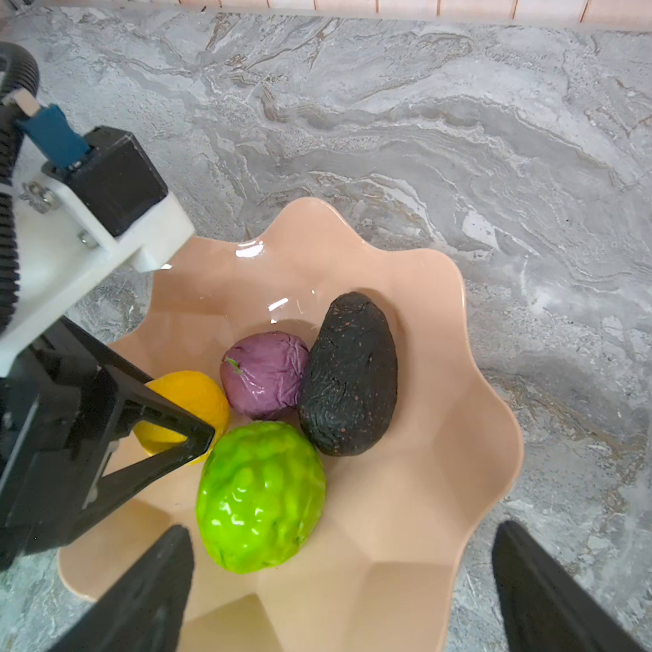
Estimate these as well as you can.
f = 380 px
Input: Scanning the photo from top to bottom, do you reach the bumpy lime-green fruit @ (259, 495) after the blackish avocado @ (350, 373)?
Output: Yes.
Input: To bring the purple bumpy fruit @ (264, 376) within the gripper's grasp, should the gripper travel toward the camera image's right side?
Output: No.
